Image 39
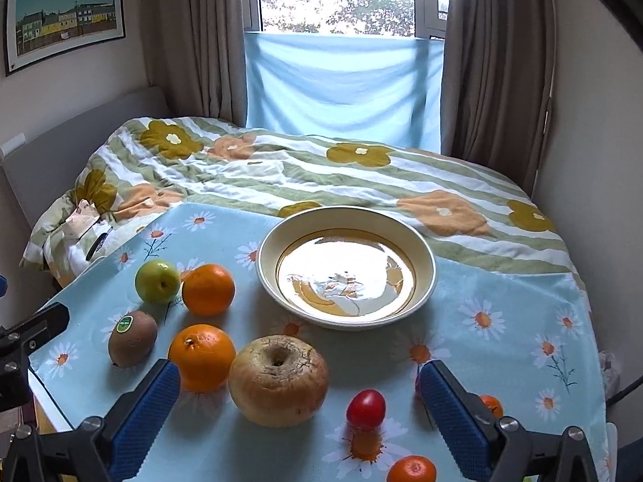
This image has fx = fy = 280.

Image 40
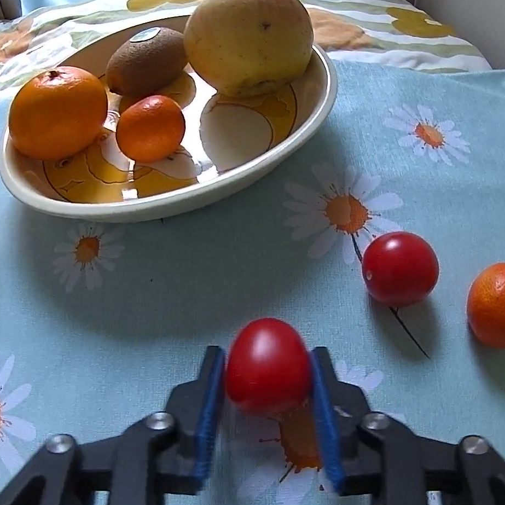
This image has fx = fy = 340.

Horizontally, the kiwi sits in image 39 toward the left.
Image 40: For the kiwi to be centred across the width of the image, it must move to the right.
